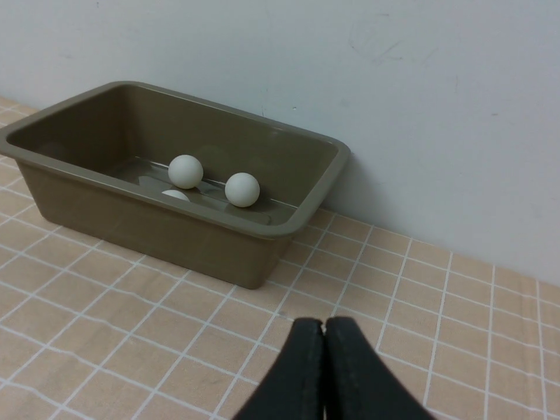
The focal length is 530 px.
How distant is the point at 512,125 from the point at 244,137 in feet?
0.97

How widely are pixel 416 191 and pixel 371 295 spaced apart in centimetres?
14.7

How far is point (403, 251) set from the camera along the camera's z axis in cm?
59.4

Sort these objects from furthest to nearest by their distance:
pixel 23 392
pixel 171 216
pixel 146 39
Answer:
pixel 146 39 > pixel 171 216 > pixel 23 392

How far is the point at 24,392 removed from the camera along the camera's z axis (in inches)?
14.96

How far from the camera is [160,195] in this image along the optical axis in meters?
0.45

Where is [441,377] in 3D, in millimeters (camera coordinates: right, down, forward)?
(136, 142, 441)

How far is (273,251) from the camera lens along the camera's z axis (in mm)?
462

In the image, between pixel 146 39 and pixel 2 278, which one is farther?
pixel 146 39

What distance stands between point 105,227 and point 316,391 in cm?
46.5

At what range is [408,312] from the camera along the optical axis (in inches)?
19.87

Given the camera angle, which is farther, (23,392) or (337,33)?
(337,33)

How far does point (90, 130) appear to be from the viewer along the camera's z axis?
0.61m

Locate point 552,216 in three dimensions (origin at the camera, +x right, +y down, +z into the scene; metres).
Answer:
(0.288, 0.006, 0.548)

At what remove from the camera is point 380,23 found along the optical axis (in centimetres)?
53.3

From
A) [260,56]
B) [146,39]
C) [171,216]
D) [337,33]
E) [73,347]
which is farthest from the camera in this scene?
[146,39]

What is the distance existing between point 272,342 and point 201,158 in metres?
0.29

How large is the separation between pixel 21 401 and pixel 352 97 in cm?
41.7

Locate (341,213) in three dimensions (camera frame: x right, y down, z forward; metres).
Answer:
(0.076, 0.005, 0.651)

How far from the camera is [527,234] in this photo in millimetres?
568

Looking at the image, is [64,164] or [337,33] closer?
[64,164]

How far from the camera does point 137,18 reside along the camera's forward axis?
645 mm

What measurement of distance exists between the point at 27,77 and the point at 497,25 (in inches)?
24.30
